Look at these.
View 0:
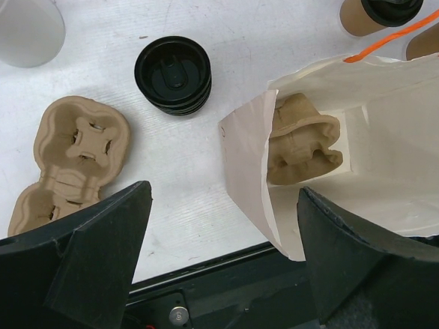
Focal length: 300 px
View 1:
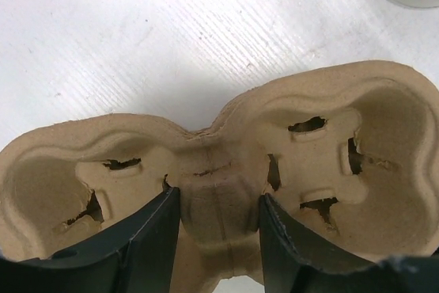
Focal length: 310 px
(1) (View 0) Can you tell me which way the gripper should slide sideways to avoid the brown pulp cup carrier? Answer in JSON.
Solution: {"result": "right"}
